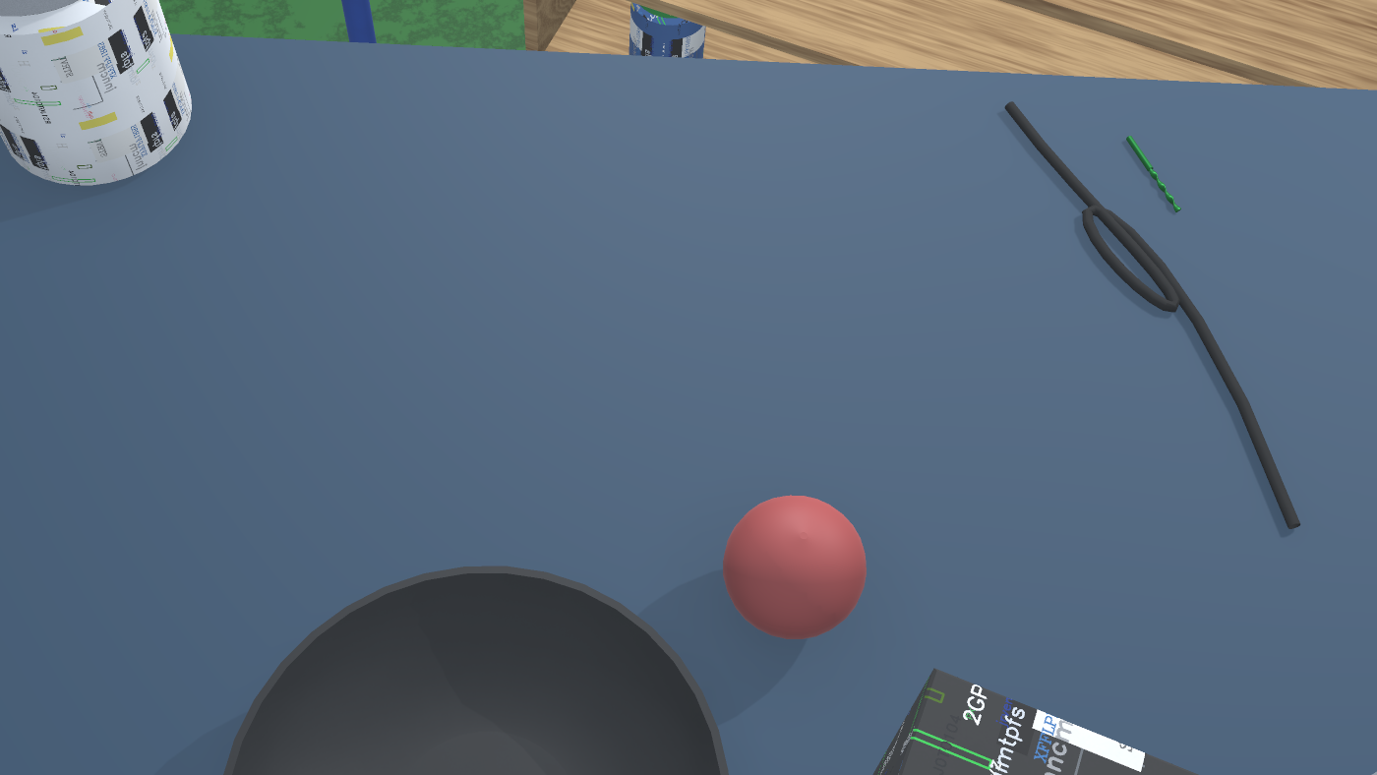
Prompt: What's the range from the camera to pixel column 181, row 587? Use m.
Response: 0.583

Prompt: What's the range from the camera to pixel column 504, row 567? Use m.
Response: 0.552

Prompt: What's the range from the camera to the ball seen at column 794, row 566? Use m.
Response: 0.545

Prompt: What's the range from the camera to pixel column 32, row 154? Use m.
Response: 0.664

Prompt: What's the range from the camera to pixel column 256, row 207? Use m.
Response: 0.685

Prompt: What's the range from the camera to pixel column 628, row 738? Use m.
Response: 0.550

Prompt: From the camera's point of view, which is nearer: pixel column 953, row 144 or pixel column 412, row 688?
Response: pixel column 412, row 688

